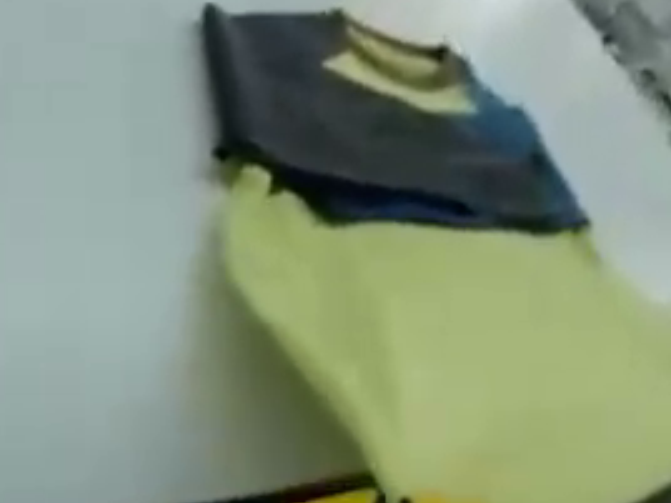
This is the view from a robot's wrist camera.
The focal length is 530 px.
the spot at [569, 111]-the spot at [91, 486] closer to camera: the spot at [91, 486]
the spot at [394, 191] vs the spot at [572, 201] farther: the spot at [572, 201]
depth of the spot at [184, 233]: 10.4 in
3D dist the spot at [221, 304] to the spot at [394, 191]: 5.3 in
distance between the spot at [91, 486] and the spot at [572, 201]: 16.6 in
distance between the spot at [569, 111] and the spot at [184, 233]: 21.5 in
